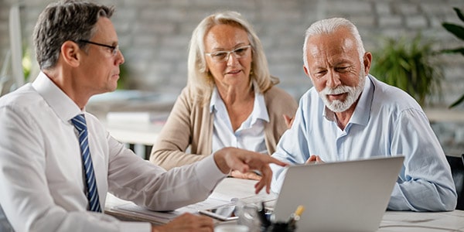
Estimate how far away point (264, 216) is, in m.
1.734
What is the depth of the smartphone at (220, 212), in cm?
210.9
